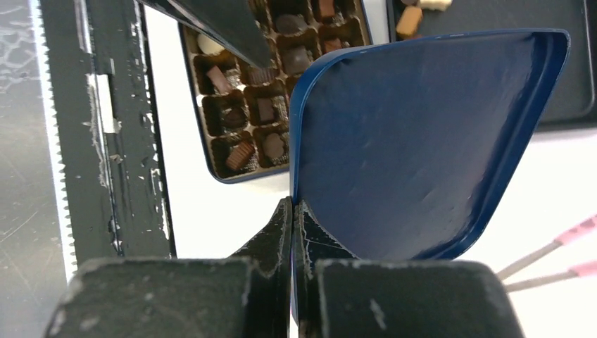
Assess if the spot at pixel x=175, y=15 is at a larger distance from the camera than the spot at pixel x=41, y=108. no
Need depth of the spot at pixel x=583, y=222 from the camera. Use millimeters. 336 mm
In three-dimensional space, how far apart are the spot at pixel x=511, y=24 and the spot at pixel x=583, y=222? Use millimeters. 235 mm
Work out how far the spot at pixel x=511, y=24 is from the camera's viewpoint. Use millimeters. 342 mm
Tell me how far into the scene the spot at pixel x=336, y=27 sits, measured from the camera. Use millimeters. 313 mm
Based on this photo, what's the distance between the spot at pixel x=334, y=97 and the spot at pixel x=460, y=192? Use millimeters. 139 mm
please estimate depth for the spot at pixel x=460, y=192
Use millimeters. 213 mm
